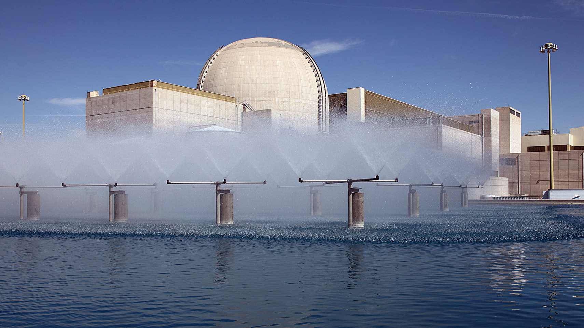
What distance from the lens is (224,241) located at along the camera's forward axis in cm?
2348

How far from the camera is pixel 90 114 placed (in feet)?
249

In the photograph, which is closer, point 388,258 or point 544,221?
point 388,258

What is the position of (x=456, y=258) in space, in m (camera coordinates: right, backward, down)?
(5.30, -17.23, 3.05)

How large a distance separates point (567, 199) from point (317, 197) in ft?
107

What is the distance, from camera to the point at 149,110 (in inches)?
2709

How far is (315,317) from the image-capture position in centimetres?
1019

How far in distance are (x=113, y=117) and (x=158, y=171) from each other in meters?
17.7

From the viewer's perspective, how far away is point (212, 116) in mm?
78250

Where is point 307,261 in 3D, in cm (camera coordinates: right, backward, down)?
(51, -1714, 313)

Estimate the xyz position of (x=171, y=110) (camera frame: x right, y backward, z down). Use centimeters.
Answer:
(-1608, -7125, -709)

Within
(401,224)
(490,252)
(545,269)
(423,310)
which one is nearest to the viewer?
(423,310)

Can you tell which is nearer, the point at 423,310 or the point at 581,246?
the point at 423,310

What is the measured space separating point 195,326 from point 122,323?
141cm

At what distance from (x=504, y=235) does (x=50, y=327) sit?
20.0 meters

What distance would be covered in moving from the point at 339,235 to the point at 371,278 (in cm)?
1152

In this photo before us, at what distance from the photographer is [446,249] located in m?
19.4

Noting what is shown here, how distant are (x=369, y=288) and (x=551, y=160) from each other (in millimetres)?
63305

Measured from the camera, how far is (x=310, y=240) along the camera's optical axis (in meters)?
23.4

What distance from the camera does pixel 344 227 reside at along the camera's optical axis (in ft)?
99.7

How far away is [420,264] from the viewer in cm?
1619

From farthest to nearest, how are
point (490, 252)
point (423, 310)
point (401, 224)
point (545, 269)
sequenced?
point (401, 224)
point (490, 252)
point (545, 269)
point (423, 310)

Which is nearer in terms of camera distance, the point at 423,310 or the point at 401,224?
the point at 423,310
